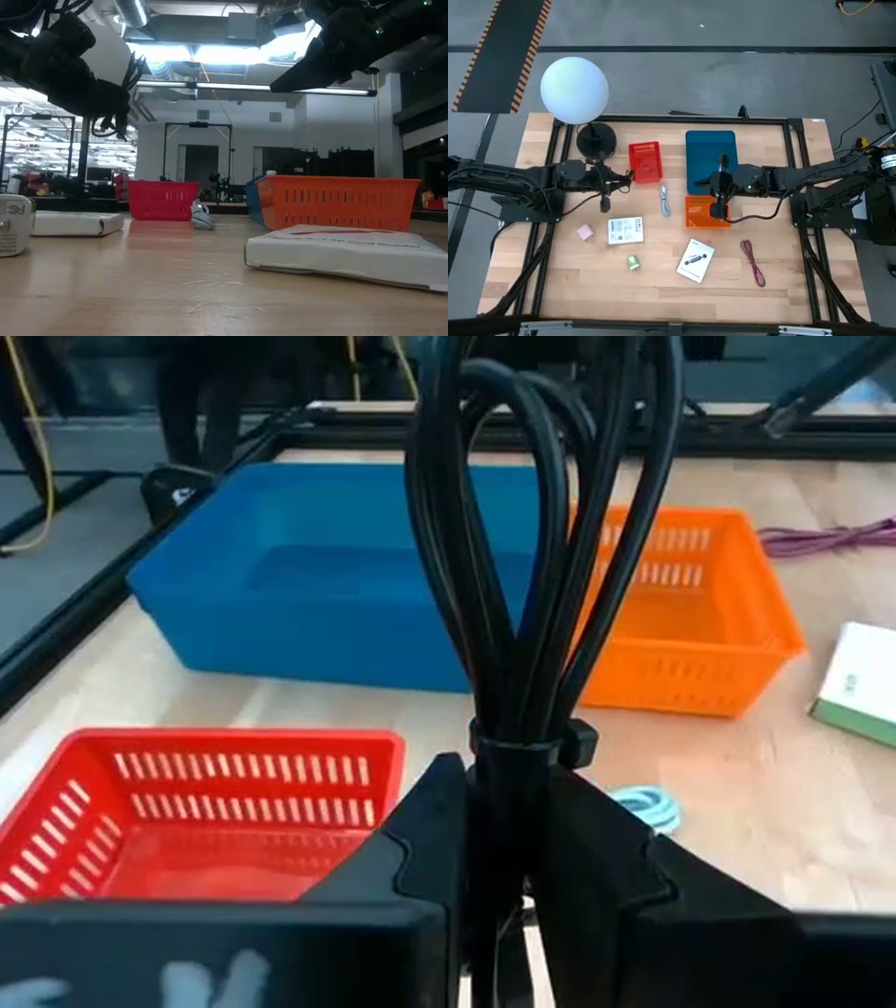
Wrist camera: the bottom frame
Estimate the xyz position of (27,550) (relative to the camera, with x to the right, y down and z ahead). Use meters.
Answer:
(-1.564, -0.454, 2.170)

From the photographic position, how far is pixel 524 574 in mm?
451

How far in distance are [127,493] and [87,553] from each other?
1.714 ft

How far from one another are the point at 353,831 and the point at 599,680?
0.498ft

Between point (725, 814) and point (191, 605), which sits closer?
point (725, 814)

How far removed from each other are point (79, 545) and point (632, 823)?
8.406ft

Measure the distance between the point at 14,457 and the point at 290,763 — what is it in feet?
11.588

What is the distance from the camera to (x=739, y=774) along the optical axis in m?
0.303

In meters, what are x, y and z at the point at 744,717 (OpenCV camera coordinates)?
(0.160, 0.025, 0.333)

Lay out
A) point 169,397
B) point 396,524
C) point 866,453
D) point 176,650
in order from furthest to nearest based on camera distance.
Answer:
point 169,397 → point 866,453 → point 396,524 → point 176,650

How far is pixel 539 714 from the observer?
0.294ft

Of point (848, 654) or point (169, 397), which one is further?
point (169, 397)

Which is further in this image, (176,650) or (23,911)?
(176,650)

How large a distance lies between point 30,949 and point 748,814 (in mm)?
303

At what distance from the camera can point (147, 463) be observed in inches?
109.64

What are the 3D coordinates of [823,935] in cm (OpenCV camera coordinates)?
(2.1, 1.5, 3.5)

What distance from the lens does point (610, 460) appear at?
81 millimetres

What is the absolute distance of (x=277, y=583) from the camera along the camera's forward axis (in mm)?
455

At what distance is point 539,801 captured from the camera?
0.293 feet

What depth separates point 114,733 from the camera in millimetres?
264

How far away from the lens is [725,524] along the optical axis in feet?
1.318

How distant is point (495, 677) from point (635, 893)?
0.039 m

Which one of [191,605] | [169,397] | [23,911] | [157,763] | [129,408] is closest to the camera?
[23,911]
